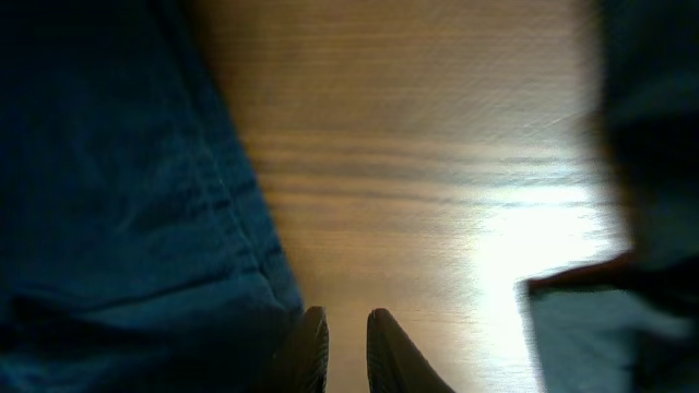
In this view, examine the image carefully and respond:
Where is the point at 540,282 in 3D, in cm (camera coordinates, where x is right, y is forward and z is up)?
(9.3, 16.9, -4.2)

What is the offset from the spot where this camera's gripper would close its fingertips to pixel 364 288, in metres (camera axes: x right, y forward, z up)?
(0.010, 0.090, -0.014)

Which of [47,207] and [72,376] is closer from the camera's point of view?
[47,207]

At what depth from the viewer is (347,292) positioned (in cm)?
18.7

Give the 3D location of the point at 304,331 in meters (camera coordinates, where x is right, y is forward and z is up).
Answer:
(-0.009, 0.076, -0.029)

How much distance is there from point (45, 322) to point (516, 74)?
0.292m

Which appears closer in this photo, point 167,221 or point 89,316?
point 167,221

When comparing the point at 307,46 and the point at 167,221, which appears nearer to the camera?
the point at 307,46

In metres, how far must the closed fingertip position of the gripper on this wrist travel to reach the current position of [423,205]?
0.077

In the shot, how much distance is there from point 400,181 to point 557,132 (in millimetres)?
63

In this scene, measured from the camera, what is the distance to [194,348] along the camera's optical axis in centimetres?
21.8

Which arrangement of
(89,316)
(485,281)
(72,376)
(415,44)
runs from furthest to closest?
(72,376) → (89,316) → (485,281) → (415,44)

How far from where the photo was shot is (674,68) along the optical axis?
11.6 cm

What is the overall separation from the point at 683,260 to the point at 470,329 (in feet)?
0.315

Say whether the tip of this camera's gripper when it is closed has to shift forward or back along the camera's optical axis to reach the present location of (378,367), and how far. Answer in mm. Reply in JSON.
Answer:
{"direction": "back", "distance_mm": 28}

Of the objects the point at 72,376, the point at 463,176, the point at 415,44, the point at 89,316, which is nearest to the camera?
the point at 415,44

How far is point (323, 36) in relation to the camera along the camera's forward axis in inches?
5.02

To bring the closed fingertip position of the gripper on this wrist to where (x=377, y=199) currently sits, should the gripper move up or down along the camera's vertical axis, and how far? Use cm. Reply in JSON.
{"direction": "up", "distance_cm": 3.3}

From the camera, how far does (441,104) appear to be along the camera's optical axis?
0.134 m

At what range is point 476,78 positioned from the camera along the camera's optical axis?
0.128 metres

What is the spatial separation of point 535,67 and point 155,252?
19.5 cm

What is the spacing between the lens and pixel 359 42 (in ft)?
0.417

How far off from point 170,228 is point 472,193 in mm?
147

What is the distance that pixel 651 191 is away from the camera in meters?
0.136

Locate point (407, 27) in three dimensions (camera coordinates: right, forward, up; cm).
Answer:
(2.1, 12.3, 5.8)

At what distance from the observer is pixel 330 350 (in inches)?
8.37
